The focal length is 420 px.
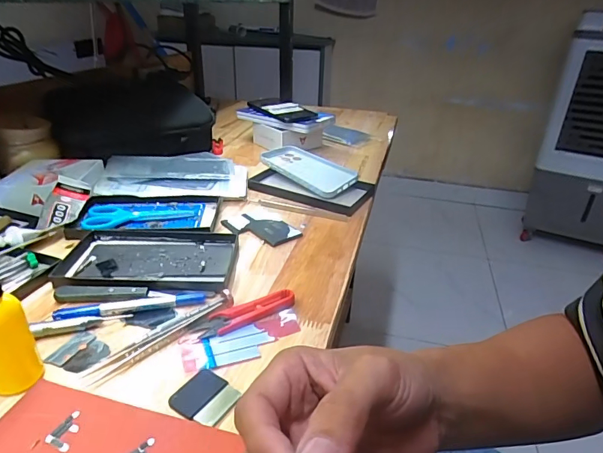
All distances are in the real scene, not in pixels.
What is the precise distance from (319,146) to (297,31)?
1025mm

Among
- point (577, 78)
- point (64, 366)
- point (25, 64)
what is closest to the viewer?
point (64, 366)

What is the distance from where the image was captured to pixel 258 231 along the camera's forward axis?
526 millimetres

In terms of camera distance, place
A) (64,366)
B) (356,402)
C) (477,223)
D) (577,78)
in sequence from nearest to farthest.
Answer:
(356,402)
(64,366)
(577,78)
(477,223)

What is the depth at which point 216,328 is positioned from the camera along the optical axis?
0.38 m

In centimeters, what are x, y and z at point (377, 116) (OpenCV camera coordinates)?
(18.4, -26.5, 102.3)

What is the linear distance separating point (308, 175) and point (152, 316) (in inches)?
13.02

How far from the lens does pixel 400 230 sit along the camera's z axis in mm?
1841

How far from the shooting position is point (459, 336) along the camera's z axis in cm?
147.0

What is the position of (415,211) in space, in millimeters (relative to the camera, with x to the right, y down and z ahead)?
(522, -67, 1938)

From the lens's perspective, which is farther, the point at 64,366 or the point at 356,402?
the point at 64,366

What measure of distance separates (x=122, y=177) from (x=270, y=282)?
0.29 m

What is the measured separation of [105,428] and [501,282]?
171.1 centimetres

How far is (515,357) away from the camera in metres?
0.30

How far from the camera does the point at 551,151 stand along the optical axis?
4.982 ft

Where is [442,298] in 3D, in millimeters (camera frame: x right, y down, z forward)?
(530, 272, 1591)

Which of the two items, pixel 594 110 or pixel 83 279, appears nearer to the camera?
pixel 83 279

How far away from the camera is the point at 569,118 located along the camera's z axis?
4.658 feet

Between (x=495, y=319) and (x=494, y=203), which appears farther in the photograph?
(x=494, y=203)

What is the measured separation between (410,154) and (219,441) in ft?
5.89

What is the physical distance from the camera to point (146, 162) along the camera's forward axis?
633 millimetres

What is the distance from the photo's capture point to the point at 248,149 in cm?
80.2

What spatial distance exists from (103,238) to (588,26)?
1.46 m
